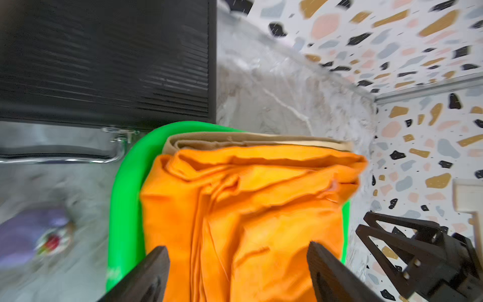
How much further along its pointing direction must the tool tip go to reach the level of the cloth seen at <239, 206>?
around 0.058 metres
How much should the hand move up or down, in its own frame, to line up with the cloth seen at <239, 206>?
down by 0.026 metres
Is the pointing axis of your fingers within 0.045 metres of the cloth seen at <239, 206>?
yes
